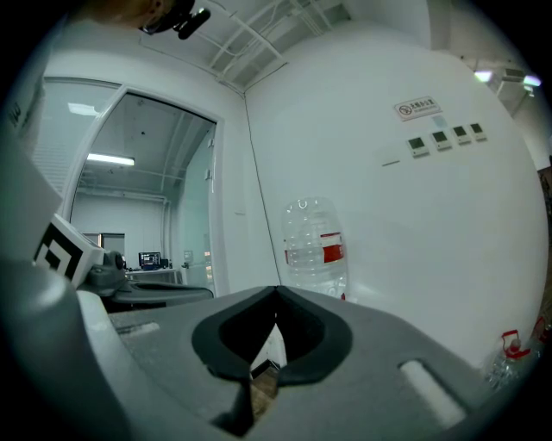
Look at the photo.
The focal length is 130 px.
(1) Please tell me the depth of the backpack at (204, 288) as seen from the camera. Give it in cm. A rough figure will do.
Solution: I'd need a view that shows the backpack, and this one doesn't.
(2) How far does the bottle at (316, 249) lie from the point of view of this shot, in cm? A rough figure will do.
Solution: Roughly 45 centimeters.
